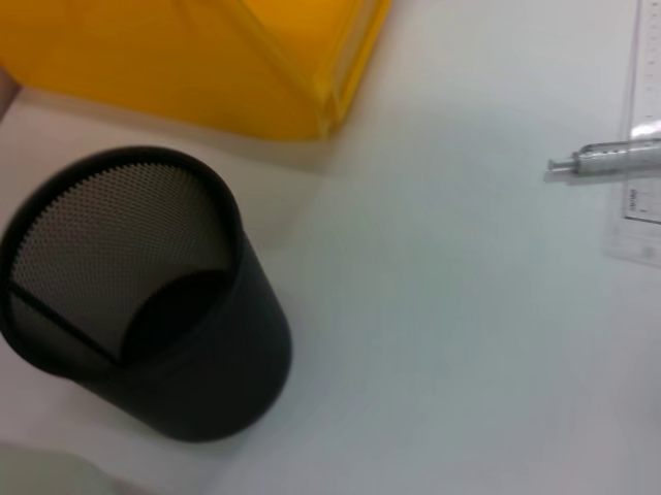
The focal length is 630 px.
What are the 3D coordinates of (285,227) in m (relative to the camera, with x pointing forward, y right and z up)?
(0.317, -0.019, 0.012)

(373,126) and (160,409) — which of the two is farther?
(373,126)

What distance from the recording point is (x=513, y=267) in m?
0.29

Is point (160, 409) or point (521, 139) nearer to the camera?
point (160, 409)

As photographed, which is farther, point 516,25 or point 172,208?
point 516,25

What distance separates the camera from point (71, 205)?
229 millimetres

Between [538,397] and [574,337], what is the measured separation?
3.2 cm

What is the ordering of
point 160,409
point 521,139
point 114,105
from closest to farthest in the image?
point 160,409 → point 521,139 → point 114,105

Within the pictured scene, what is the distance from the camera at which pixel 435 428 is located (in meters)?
0.26

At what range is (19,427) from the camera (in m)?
0.28

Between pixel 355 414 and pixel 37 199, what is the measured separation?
5.95 inches

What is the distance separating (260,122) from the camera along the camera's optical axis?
32.3 centimetres

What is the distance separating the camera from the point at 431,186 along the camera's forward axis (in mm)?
318

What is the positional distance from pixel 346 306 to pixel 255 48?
0.12 m

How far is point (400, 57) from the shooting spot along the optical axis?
361 millimetres

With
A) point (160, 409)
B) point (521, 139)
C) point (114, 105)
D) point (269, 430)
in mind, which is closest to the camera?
point (160, 409)

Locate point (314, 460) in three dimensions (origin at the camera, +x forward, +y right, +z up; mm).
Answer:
(263, -4, -87)

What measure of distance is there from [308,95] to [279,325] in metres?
0.10

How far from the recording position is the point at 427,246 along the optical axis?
30.3cm

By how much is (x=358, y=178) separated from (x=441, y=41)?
0.337 feet

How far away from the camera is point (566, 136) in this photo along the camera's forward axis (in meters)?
0.32

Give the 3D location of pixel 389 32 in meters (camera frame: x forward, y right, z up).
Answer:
(0.370, 0.039, 0.128)

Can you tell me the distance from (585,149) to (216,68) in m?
0.18
